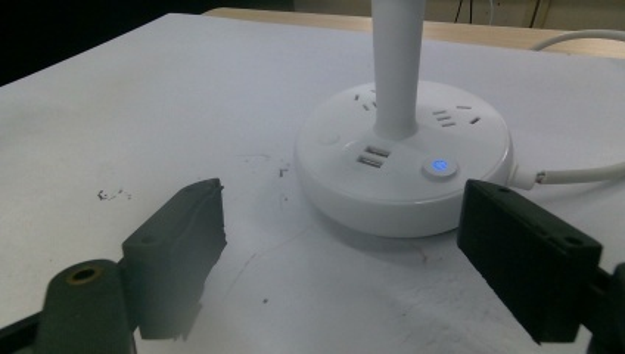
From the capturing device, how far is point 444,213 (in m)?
0.141

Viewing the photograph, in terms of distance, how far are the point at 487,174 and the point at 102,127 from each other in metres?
0.316

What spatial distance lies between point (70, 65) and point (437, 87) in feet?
1.598

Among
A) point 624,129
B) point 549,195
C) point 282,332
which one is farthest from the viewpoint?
point 624,129

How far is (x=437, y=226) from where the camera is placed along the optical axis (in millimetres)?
145

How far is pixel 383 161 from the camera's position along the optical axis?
0.521 feet

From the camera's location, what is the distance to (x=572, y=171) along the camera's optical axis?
0.501 feet

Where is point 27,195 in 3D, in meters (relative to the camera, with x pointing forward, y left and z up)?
(0.238, 0.213, -0.013)

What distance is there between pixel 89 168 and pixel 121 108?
0.314 feet

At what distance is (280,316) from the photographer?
0.463 ft

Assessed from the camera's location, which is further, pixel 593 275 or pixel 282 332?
pixel 282 332

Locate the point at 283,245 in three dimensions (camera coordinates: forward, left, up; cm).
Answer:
(16.8, 1.4, -3.6)

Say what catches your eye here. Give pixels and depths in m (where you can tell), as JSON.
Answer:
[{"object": "small button", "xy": [440, 168], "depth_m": 0.146}, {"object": "white cord", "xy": [581, 176]}]

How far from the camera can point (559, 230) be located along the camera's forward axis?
2.69 inches

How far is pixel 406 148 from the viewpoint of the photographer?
0.536 feet

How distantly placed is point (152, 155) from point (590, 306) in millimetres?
262

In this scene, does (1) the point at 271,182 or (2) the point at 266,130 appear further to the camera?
(2) the point at 266,130

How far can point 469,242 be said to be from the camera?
0.307 ft
